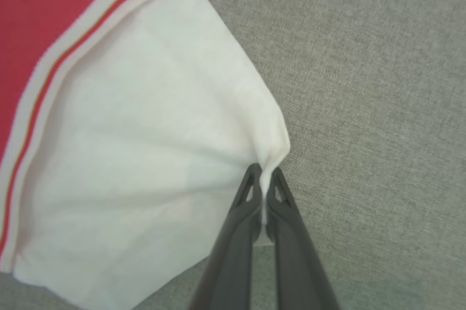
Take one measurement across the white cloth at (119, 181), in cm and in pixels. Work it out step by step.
True size: about 14.6 cm
Opposite edges: (20, 280), (246, 55)
Size in pixels = sqrt((246 - 20)^2 + (280 - 55)^2) = 319 px
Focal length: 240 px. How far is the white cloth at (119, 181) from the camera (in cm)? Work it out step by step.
Depth = focal length * true size / size in pixels = 240 * 14.6 / 319 = 11.0 cm
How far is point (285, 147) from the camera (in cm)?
10.0
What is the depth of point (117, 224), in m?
0.106
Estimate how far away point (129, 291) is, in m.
0.107
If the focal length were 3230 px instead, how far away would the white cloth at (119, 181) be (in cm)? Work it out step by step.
Depth = focal length * true size / size in pixels = 3230 * 14.6 / 319 = 147.8 cm
